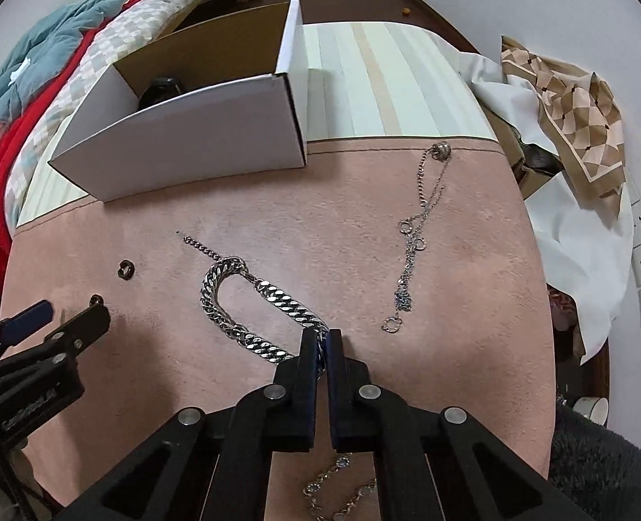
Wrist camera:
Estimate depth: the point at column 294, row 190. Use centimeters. I'd say 16.7 cm.
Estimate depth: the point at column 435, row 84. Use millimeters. The point at column 435, row 84 sits about 190 mm away.
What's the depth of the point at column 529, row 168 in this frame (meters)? 0.440 m.
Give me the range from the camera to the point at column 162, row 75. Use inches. 7.1 in.
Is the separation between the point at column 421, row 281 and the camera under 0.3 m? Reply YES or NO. YES
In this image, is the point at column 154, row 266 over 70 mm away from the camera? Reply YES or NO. YES
